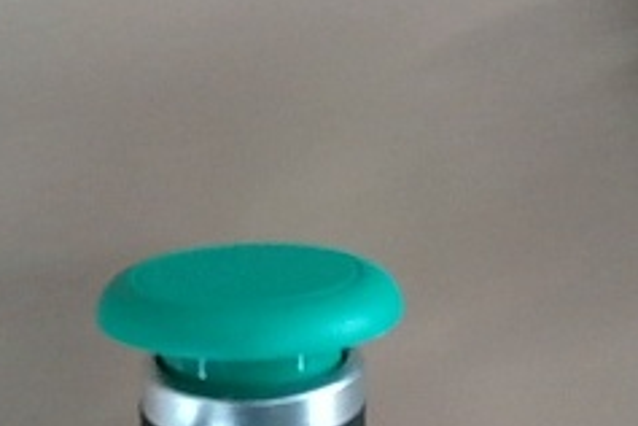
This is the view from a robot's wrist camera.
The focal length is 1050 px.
Operator: need width of the green button at [246, 306]
Robot: Around 38 millimeters, I'd say.
Operator: Work out how far the green button at [246, 306] is from the camera's viewpoint.
Robot: About 129 millimeters from the camera.
